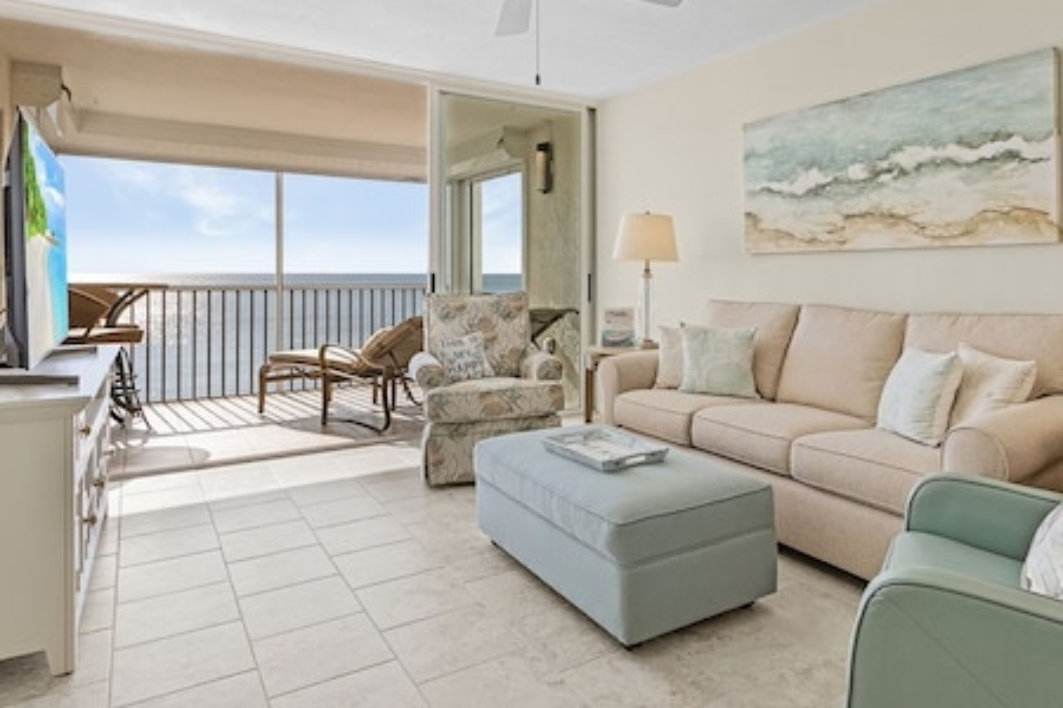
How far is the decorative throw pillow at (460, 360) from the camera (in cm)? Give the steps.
Endpoints: (438, 363), (487, 352)
Physical span ≈ 29.0 cm
Span in the image = √((487 − 438)² + (363 − 352)²) = 50 px
Focal length ≈ 710 px
Depth = focal length × physical span ÷ span in the image = 710 × 29.0 ÷ 50 = 411.8 cm
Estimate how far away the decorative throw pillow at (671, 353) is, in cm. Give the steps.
Endpoints: (671, 326), (668, 389)
Physical span ≈ 34.2 cm
Span in the image = √((671 − 668)² + (389 − 326)²) = 63 px
Depth = focal length × physical span ÷ span in the image = 710 × 34.2 ÷ 63 = 385.4 cm
